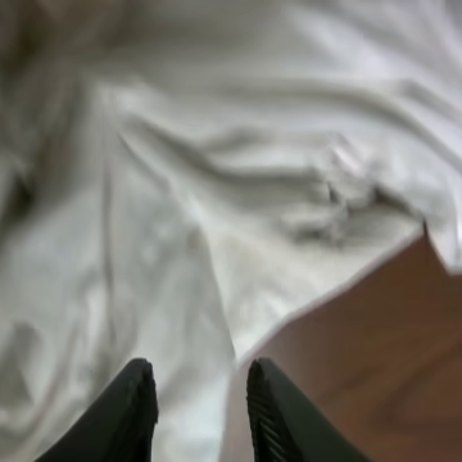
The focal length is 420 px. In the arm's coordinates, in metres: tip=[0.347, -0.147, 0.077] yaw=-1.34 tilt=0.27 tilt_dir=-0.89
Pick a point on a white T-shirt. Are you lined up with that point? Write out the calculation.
White T-shirt: at (175, 193)
Spot straight below the gripper: (152, 250)
Offset right in the image ≈ 0.010 m
Offset up in the image ≈ 0.023 m
Image right, in the arm's axes = (cos(yaw), sin(yaw)) = (cos(-1.34), sin(-1.34)) = (0.229, -0.973)
Image up, in the arm's axes = (-sin(yaw), cos(yaw)) = (0.973, 0.229)
Move = offset right × image right + offset up × image up = 0.010 × (0.229, -0.973) + 0.023 × (0.973, 0.229) = (0.025, -0.004) m
Goal = tip + move = (0.347, -0.147) + (0.025, -0.004) = (0.372, -0.151) m
Distance to move = √(0.025² + (-0.004)²) = 0.025 m
Lined up (within 0.02 m)? 0.025 ≥ 0.02, so no
